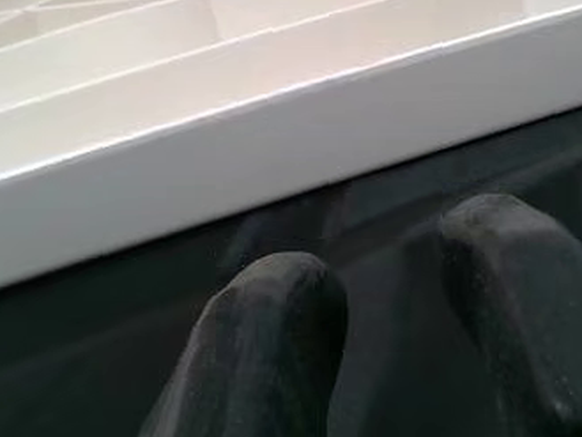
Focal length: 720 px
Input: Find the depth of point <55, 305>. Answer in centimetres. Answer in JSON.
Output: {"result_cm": 19.0}
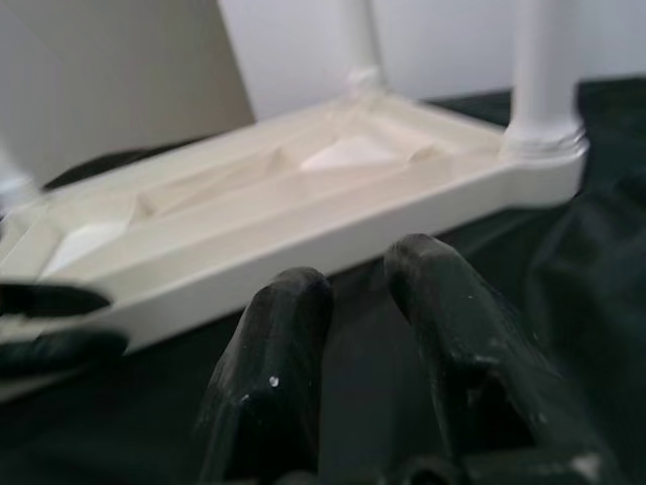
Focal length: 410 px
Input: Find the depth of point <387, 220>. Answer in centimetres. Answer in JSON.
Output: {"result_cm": 24.8}
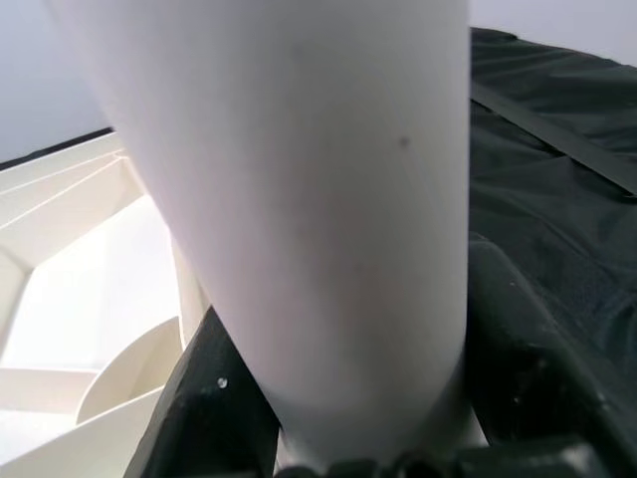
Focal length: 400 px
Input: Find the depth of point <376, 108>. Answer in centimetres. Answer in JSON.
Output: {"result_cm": 5.0}
